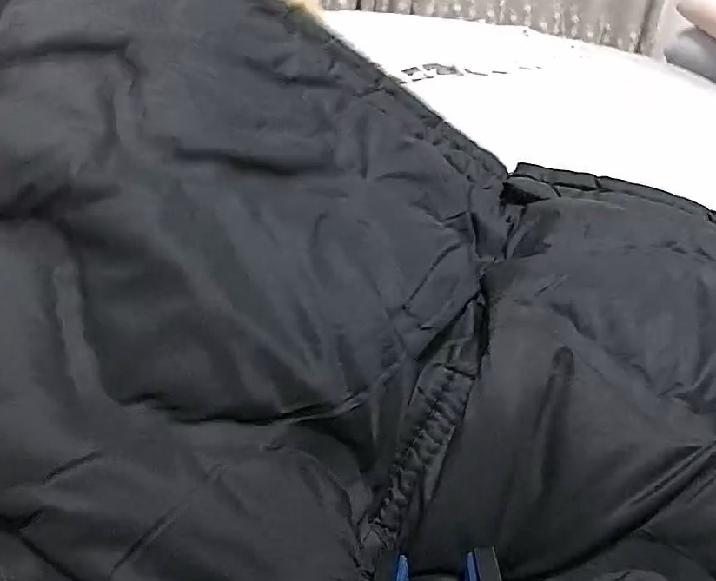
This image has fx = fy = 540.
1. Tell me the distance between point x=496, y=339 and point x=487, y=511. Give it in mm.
About 44 mm.
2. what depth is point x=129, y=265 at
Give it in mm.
128 mm or so.
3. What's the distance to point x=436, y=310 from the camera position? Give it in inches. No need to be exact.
Looks like 6 in.
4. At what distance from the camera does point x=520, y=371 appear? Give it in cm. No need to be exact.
About 12 cm.
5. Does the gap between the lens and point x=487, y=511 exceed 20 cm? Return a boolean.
False
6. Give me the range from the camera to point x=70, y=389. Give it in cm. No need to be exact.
About 11 cm.
